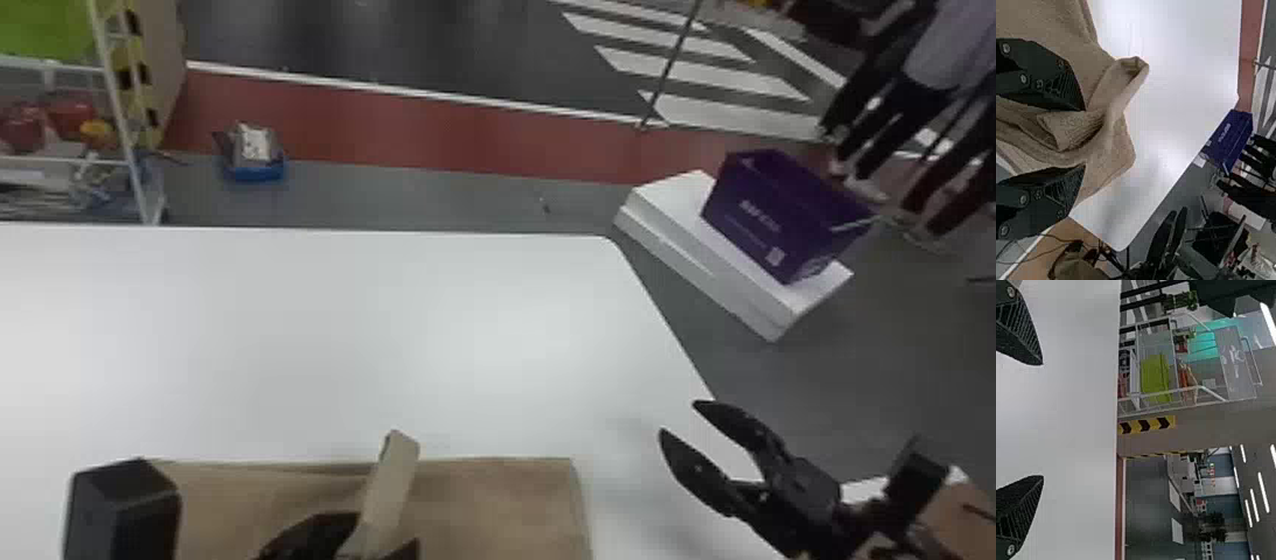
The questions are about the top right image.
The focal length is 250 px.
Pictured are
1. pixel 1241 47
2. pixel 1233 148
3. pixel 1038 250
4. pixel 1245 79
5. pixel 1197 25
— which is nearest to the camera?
pixel 1197 25

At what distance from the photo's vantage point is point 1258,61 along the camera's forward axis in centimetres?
327.1

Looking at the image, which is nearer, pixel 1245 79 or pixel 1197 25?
pixel 1197 25

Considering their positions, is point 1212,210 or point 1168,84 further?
point 1212,210

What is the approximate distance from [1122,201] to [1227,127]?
1.868 metres

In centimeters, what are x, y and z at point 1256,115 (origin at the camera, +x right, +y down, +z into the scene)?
(222.8, -46.5, 439.6)

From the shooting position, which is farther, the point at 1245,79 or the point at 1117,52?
the point at 1245,79

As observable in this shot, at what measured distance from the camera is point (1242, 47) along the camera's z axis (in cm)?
283.3

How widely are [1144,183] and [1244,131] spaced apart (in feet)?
6.111

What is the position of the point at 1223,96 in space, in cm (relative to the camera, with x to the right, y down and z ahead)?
(26.4, -13.1, 72.8)

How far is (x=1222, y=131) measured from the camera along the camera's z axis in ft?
7.211

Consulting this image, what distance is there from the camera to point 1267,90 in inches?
167.02

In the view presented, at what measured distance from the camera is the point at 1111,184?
1.602 feet

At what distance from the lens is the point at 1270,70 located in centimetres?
390.0

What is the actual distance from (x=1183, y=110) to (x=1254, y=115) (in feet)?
13.993

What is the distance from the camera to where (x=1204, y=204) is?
405.0cm

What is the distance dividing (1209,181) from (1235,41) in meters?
3.446

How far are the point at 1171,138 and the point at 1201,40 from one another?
22.8 centimetres

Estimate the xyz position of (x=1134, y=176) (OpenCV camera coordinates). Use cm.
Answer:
(-0.2, 7.8, 54.5)

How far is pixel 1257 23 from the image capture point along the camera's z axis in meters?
2.823

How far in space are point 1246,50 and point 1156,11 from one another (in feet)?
9.849

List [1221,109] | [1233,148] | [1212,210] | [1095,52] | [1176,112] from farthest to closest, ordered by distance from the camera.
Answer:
[1212,210] > [1233,148] > [1221,109] > [1176,112] > [1095,52]

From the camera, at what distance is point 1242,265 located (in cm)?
400.3
